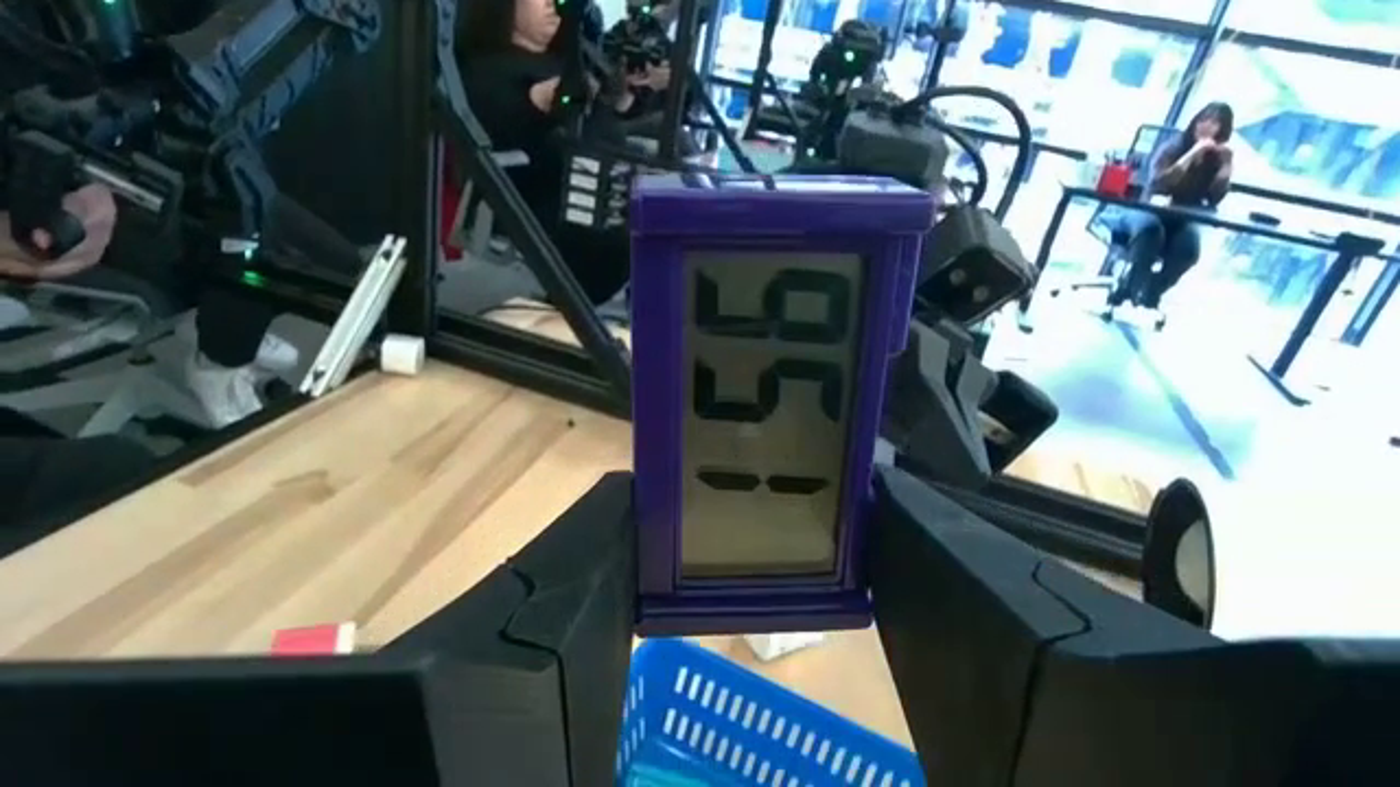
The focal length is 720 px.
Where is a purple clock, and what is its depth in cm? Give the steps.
Location: (775, 259)
Endpoints: (633, 405), (880, 405)
Span in pixels = 880 − 633 = 247 px
Actual span ≈ 3.1 cm
Distance from the camera = focal length × actual span ÷ span in pixels = 720 × 3.1 ÷ 247 = 9.0 cm
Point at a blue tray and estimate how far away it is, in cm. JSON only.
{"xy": [722, 731], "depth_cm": 33.3}
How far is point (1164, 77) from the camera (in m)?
3.59
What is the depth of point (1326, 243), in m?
3.41
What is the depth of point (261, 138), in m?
0.70
